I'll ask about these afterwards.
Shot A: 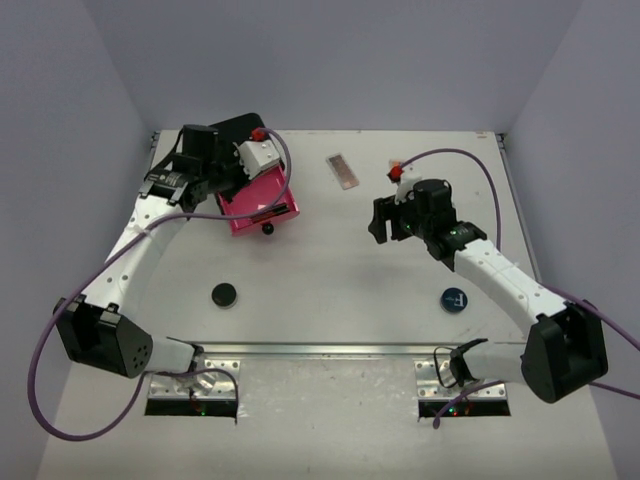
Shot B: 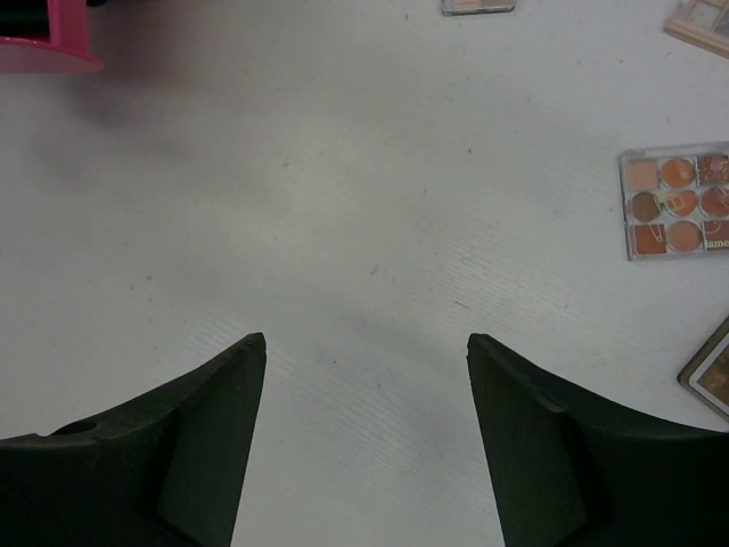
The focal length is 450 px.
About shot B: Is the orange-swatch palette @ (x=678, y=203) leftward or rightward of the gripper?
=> right
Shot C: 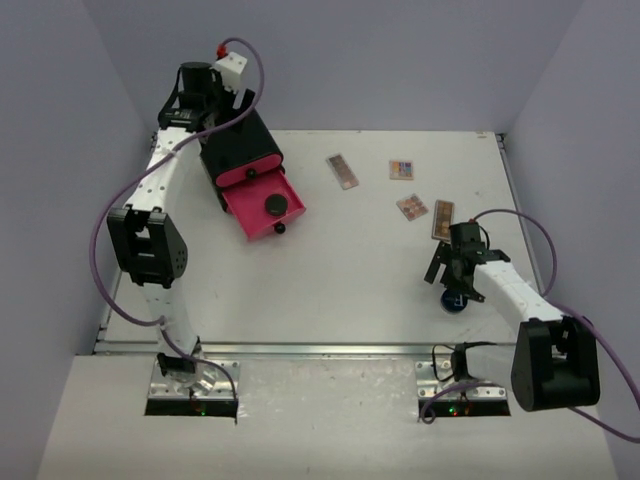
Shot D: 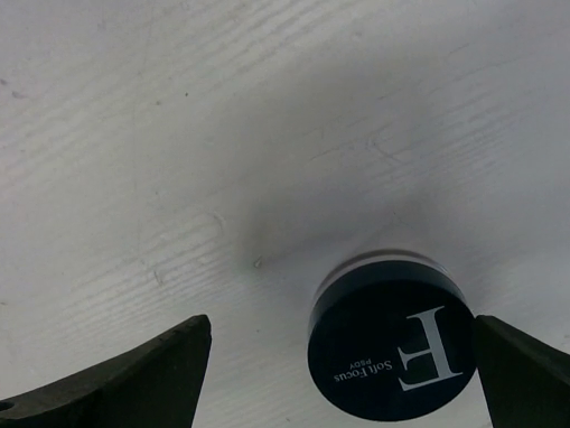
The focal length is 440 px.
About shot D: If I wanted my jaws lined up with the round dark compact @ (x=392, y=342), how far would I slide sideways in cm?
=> right 1.9 centimeters
